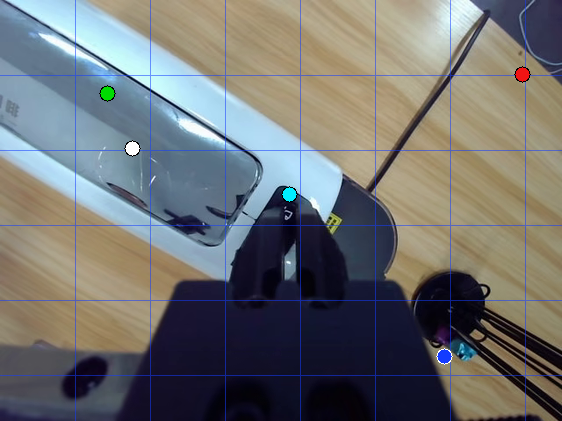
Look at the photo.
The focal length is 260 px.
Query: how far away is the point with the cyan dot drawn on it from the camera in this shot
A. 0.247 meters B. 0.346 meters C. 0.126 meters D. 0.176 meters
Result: C
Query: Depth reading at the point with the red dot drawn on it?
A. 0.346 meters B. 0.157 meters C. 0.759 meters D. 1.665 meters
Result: A
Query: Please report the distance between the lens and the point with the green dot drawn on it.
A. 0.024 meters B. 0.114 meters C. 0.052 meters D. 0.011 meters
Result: B
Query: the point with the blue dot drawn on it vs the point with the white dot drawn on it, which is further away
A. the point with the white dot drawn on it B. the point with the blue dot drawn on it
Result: B
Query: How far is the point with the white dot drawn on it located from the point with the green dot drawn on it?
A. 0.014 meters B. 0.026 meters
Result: B
